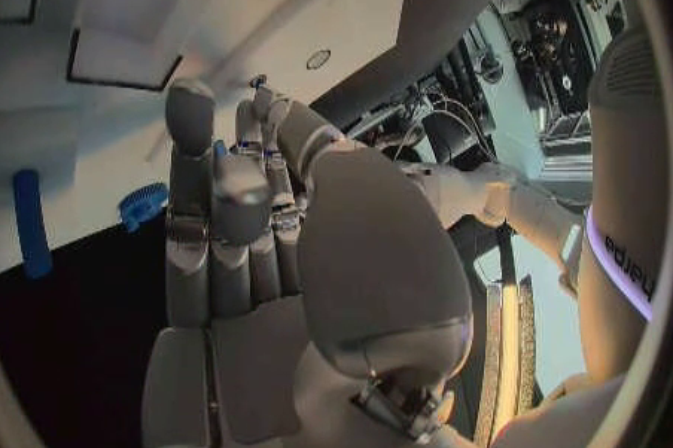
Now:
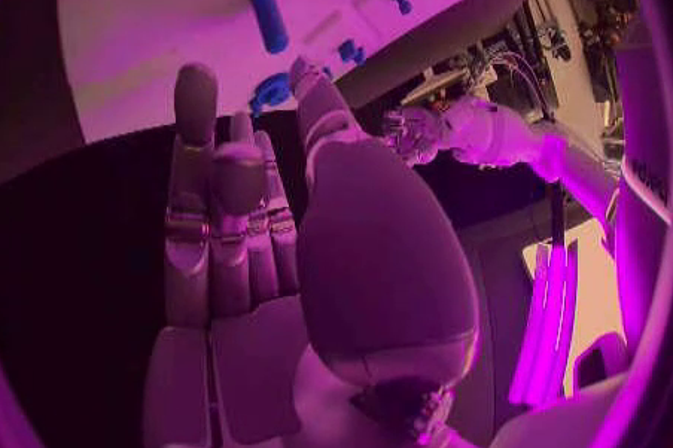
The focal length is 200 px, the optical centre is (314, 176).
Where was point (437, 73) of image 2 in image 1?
[373, 113]
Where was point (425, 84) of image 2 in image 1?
[362, 123]
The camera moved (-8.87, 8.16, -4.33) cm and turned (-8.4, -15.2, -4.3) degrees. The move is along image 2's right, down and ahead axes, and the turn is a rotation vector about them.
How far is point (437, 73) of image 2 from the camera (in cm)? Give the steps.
Same point in image 1: (373, 113)
Lens distortion: too large to triangulate
Depth ≈ 138.5 cm
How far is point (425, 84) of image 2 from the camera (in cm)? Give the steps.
Same point in image 1: (362, 123)
Lens distortion: too large to triangulate
Depth ≈ 139.5 cm
